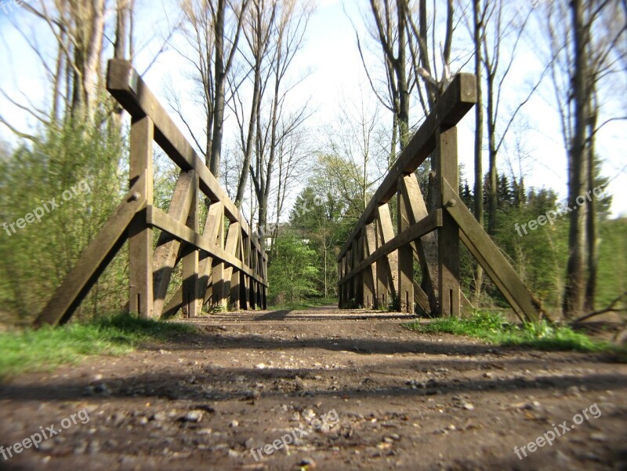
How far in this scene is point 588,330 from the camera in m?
3.35

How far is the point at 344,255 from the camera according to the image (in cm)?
1698

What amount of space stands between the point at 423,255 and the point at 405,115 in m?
9.07

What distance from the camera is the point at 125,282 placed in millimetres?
4391

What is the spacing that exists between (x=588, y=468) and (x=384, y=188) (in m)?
5.88

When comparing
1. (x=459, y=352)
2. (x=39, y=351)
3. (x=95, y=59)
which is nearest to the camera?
(x=39, y=351)

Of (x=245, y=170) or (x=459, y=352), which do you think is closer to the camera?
(x=459, y=352)

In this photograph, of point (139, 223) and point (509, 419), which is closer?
point (509, 419)

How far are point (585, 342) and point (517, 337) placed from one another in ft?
1.46

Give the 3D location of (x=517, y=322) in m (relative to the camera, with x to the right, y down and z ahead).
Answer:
(1.75, 0.74, 4.11)

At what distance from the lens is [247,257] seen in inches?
480

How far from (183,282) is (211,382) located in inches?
122

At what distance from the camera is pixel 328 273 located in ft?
121

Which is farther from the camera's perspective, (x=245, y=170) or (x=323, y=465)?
(x=245, y=170)

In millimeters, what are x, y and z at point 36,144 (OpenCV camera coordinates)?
(-1908, -623, 3307)

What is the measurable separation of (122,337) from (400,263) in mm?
3733

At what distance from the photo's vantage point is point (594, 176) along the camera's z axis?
6145mm

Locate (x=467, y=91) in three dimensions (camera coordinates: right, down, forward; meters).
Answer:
(1.21, -1.13, 3.76)

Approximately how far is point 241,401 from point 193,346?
4.17ft

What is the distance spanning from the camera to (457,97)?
381 centimetres

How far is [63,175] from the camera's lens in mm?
3457

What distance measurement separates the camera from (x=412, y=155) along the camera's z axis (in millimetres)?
5266

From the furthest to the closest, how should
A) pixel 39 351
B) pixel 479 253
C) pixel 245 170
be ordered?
pixel 245 170 → pixel 479 253 → pixel 39 351
